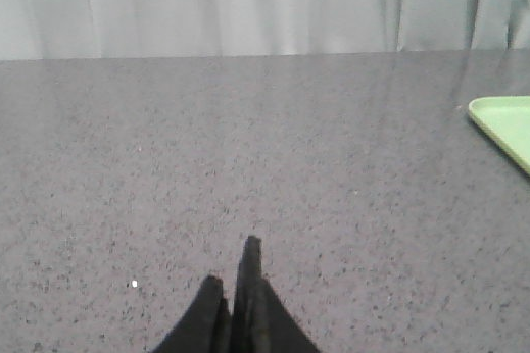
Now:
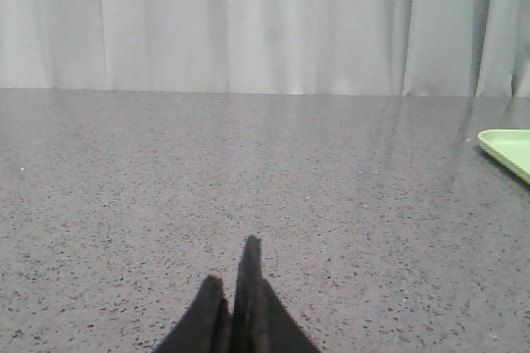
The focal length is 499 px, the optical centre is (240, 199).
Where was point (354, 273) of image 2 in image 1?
[344, 270]
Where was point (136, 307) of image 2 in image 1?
[142, 315]
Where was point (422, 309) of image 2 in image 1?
[405, 306]
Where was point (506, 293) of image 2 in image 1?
[483, 285]
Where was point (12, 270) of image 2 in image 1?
[25, 280]
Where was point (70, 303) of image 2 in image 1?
[82, 313]
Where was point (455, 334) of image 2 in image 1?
[434, 331]
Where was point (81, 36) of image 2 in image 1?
[67, 5]
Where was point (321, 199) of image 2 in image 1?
[313, 186]
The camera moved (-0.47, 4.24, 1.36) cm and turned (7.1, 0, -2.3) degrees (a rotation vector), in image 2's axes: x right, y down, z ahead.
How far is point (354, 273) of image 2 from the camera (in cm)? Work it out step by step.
Match in image 1: (344, 270)
Lens distortion: small
Corrected for the turn = (344, 270) rotated by (-7.1, 0, 2.3) degrees = (342, 339)
Parallax in y = 339 - 273 = 66 px
Pixels from centre = 339 - 199 = 140 px
Depth = (focal length × move down - pixels from centre × move ahead) / parallax = (499 × 4.24 - 140 × 1.36) / 66 = (2115.76 - 190.4) / 66 = 1925.36 / 66 = 29.2 cm
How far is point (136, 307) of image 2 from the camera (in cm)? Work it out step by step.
Match in image 1: (142, 315)
Lens distortion: small
Corrected for the turn = (142, 315) rotated by (-7.1, 0, 2.3) degrees = (132, 378)
Parallax in y = 378 - 307 = 71 px
Pixels from centre = 378 - 199 = 179 px
Depth = (focal length × move down - pixels from centre × move ahead) / parallax = (499 × 4.24 - 179 × 1.36) / 71 = (2115.76 - 243.44) / 71 = 1872.32 / 71 = 26.4 cm
